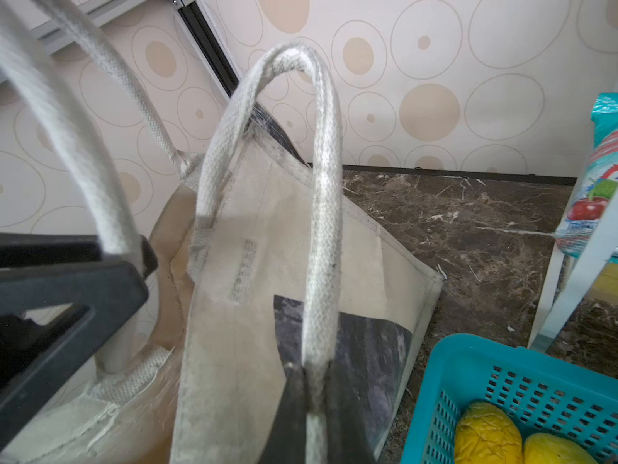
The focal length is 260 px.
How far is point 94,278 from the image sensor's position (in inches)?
3.32

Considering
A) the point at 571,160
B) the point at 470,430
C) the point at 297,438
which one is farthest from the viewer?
the point at 571,160

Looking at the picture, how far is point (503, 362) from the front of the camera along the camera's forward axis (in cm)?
21.7

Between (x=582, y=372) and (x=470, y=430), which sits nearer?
(x=582, y=372)

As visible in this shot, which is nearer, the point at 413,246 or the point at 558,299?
the point at 558,299

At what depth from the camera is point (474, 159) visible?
47.7cm

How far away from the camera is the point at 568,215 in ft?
0.611

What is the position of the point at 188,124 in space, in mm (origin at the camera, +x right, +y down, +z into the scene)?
(-269, -225, 586)

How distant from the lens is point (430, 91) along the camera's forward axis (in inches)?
17.07

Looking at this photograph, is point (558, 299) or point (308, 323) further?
point (558, 299)

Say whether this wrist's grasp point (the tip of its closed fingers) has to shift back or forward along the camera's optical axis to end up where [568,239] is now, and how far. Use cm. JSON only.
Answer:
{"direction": "forward", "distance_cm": 8.4}

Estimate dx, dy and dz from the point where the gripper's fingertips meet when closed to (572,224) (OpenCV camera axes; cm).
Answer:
(18.9, -5.5, 8.6)

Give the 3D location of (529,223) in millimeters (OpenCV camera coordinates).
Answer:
(329, -12, 373)

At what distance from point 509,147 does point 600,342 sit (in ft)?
0.970

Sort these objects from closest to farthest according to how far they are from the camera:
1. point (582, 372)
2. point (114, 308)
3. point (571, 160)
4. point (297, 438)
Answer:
point (297, 438) → point (114, 308) → point (582, 372) → point (571, 160)

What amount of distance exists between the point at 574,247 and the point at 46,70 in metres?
0.286

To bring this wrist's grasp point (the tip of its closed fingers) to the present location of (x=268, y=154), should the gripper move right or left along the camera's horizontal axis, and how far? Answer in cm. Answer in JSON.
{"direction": "left", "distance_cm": 3.1}

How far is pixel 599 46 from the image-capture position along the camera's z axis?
298 millimetres

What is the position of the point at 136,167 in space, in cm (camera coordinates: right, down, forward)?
(-34.1, -12.0, 52.1)

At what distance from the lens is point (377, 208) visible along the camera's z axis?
0.505 meters

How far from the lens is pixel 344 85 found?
506mm

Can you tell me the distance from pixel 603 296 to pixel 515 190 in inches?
11.63

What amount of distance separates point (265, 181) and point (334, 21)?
1.271 ft

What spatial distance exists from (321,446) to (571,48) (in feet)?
1.595

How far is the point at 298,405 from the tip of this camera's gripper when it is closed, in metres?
0.025

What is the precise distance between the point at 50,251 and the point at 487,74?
1.672 feet

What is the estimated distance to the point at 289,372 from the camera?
8.8 cm
